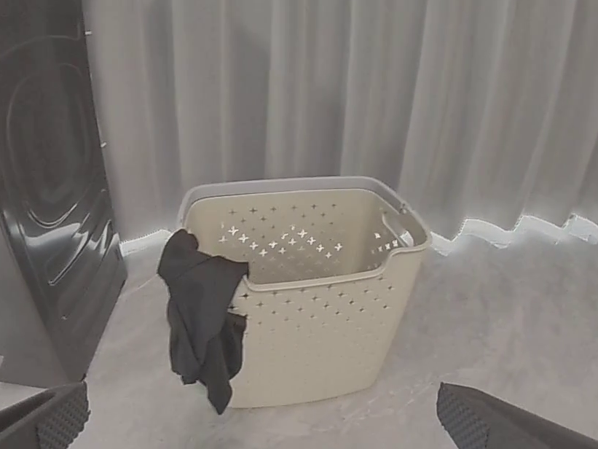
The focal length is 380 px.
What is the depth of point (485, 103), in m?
0.922
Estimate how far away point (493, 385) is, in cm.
65.9
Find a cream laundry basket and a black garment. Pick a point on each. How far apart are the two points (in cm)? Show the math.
Cream laundry basket: pixel (332, 251), depth ≈ 78.8 cm
Black garment: pixel (205, 332), depth ≈ 44.4 cm
Gap across the image ≈ 23.1 cm
Depth gap = 78.8 − 44.4 = 34.4 cm
Straight-line distance = √(gap across the image² + depth gap²) = √(23.1² + 34.4²) = 41.4 cm
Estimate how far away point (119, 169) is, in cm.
102.5
